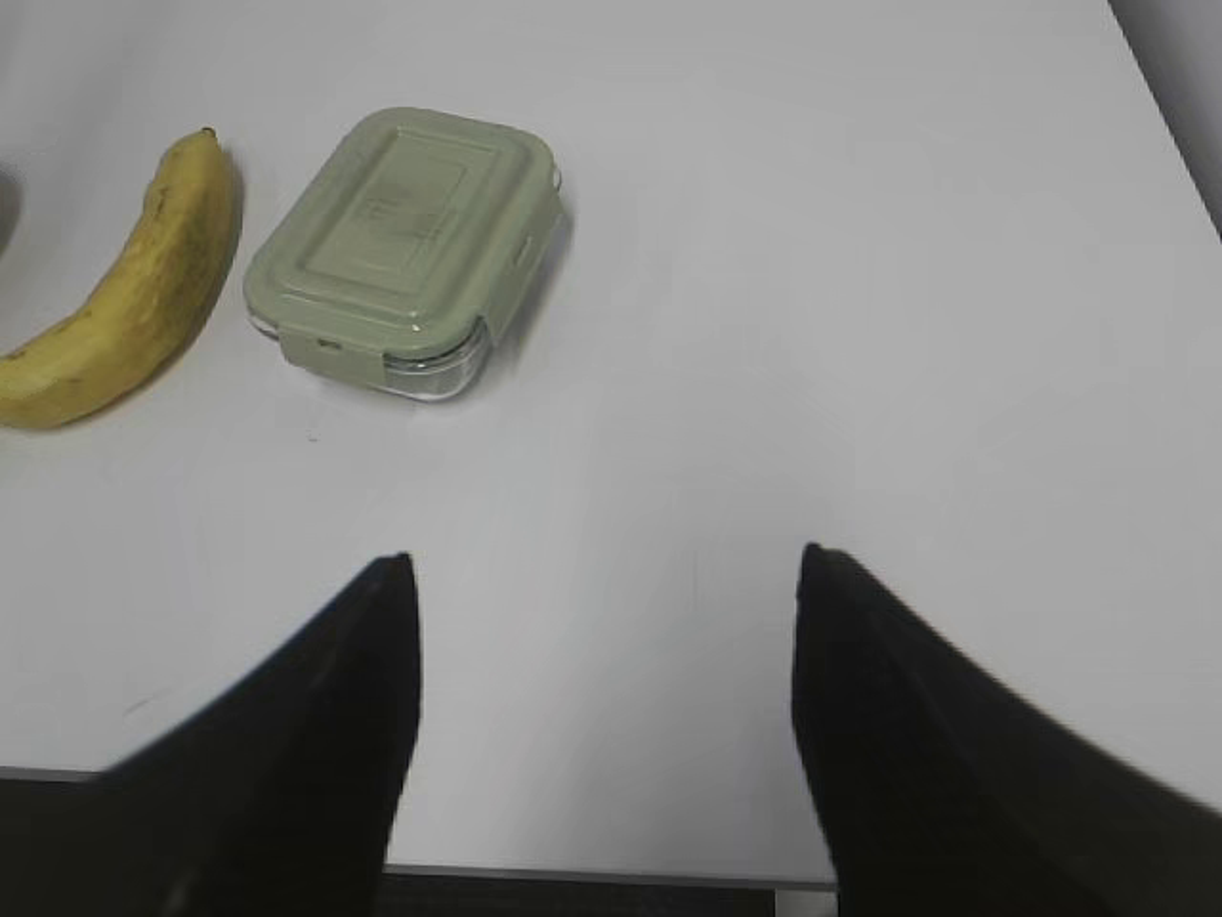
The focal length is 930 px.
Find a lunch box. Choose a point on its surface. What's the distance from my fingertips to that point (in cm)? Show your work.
Where the fingertips would meet: pixel (606, 619), depth ~ 12.1 cm
Lunch box: pixel (407, 253), depth ~ 39.2 cm
Ahead = object depth - fingertip depth = 39.2 - 12.1 = 27.1 cm
Right of the fingertips ~ -8.6 cm
Down from the fingertips ~ -9.6 cm
Straight-line distance = sqrt(ahead**2 + right**2 + down**2) = sqrt(27.1**2 + (-8.6)**2 + (-9.6)**2) = 30.0 cm
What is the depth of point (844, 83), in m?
0.55
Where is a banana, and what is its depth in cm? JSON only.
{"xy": [132, 287], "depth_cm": 41.0}
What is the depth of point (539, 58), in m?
0.57
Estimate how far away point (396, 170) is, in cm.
41.9
